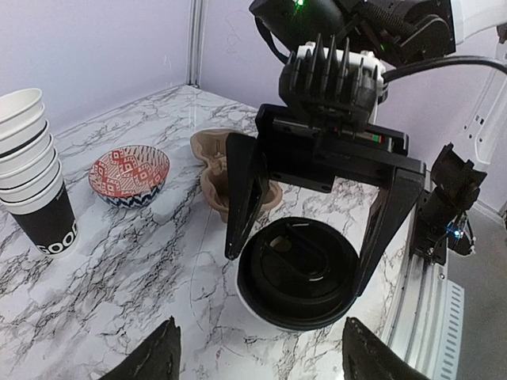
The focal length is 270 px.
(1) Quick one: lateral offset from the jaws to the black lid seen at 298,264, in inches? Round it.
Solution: The arm's lateral step to align the jaws with the black lid seen at 298,264 is 1 in right.
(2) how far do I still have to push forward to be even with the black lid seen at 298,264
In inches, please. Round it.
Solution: Along the tool axis, the black lid seen at 298,264 sits beyond the tool tip by 3 in.
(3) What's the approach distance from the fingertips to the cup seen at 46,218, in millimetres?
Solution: The approach-axis offset between the TCP and the cup seen at 46,218 is 134 mm.
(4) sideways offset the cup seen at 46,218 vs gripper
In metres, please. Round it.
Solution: Taken left-right from the claw, the cup seen at 46,218 is located 0.23 m left.
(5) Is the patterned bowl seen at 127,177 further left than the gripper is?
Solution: Yep.
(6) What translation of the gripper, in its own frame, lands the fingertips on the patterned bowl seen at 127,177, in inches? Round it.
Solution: Measured from the fingertips in the gripper's frame, the patterned bowl seen at 127,177 lies 8 in left, 2 in down and 12 in forward.
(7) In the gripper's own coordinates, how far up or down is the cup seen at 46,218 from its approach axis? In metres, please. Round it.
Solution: The TCP, moving up or down in the end effector's frame to center on the cup seen at 46,218, needs to go 0.03 m down.
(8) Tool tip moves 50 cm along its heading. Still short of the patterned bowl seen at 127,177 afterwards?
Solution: Nope.
